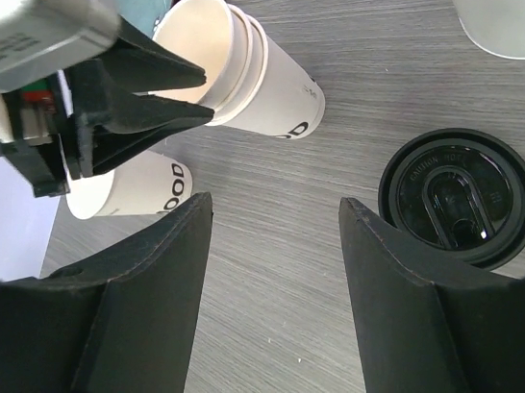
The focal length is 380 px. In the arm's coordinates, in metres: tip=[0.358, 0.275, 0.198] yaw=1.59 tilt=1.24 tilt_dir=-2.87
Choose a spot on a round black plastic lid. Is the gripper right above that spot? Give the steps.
Round black plastic lid: pixel (457, 188)
Where the gripper would land: (412, 239)
Error right in the image: about 0.047 m
Error up in the image: about 0.022 m
Image right, in the arm's axes = (cos(yaw), sin(yaw)) = (cos(1.59), sin(1.59)) = (-0.019, 1.000)
Image up, in the arm's axes = (-sin(yaw), cos(yaw)) = (-1.000, -0.019)
Move = error right * image right + error up * image up = 0.047 * (-0.019, 1.000) + 0.022 * (-1.000, -0.019) = (-0.023, 0.047) m
Goal = tip + move = (0.358, 0.275) + (-0.023, 0.047) = (0.335, 0.322) m
Length of the move = sqrt((-0.023)^2 + 0.047^2) = 0.052 m
Lined up (within 0.02 m)? 0.052 >= 0.02, so no
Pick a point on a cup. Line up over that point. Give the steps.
Cup: pixel (151, 184)
Where the gripper would land: (412, 239)
Error right in the image: about -0.242 m
Error up in the image: about 0.063 m
Image right, in the arm's axes = (cos(yaw), sin(yaw)) = (cos(1.59), sin(1.59)) = (-0.019, 1.000)
Image up, in the arm's axes = (-sin(yaw), cos(yaw)) = (-1.000, -0.019)
Move = error right * image right + error up * image up = -0.242 * (-0.019, 1.000) + 0.063 * (-1.000, -0.019) = (-0.058, -0.243) m
Goal = tip + move = (0.358, 0.275) + (-0.058, -0.243) = (0.300, 0.032) m
Length of the move = sqrt((-0.058)^2 + (-0.243)^2) = 0.250 m
Lined up before moving (within 0.02 m)? 0.250 >= 0.02, so no
